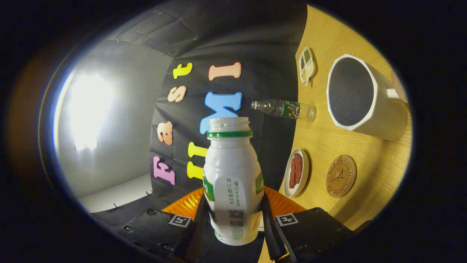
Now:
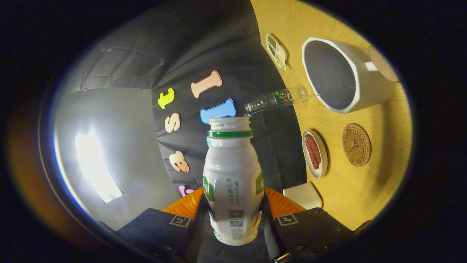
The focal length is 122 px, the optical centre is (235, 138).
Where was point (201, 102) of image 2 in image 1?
[212, 86]
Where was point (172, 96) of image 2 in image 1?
[189, 70]
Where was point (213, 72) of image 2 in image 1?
[237, 63]
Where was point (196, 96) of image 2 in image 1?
[210, 78]
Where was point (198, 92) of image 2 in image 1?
[214, 76]
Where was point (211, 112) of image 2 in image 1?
[217, 98]
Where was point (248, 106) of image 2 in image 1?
[255, 104]
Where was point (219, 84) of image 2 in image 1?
[236, 75]
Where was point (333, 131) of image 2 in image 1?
[324, 158]
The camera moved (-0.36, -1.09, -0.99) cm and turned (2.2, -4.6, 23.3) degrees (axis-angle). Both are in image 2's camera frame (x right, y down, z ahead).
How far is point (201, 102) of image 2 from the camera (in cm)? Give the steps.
Same point in image 1: (212, 86)
Lens distortion: too large to triangulate
Estimated depth: about 81.3 cm
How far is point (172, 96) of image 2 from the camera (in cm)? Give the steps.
Same point in image 1: (189, 70)
Lens distortion: too large to triangulate
Estimated depth: about 88.4 cm
